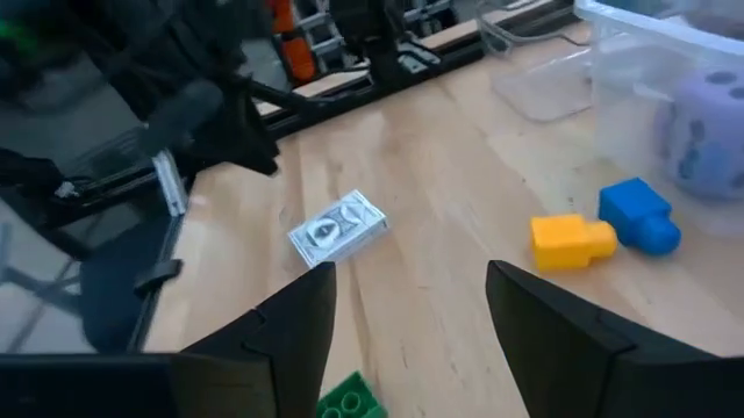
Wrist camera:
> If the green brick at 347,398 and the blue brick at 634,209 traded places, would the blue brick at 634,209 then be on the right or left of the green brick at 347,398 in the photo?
Left.
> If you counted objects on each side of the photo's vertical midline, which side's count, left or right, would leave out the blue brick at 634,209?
Left.
